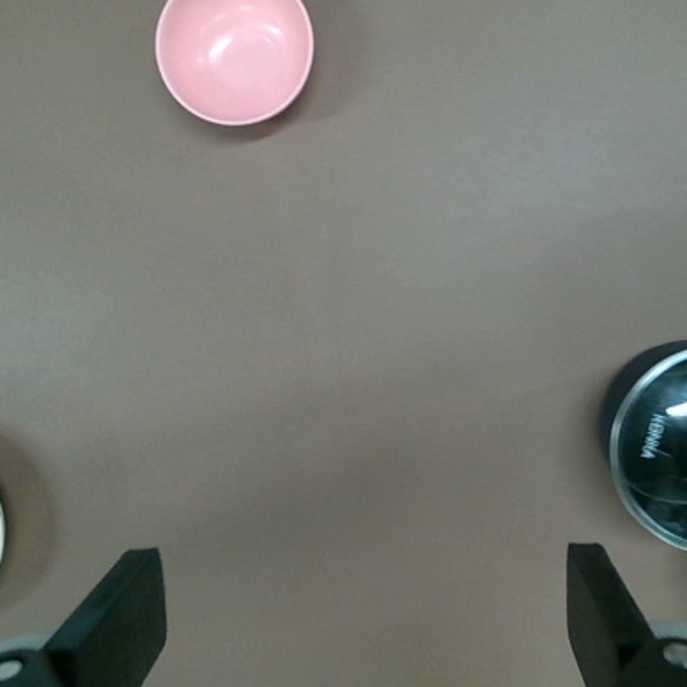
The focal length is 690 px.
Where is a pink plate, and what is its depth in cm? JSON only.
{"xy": [236, 30], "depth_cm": 62.6}
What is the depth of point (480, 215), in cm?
63.0
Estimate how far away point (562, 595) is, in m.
0.64
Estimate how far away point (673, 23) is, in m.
0.60
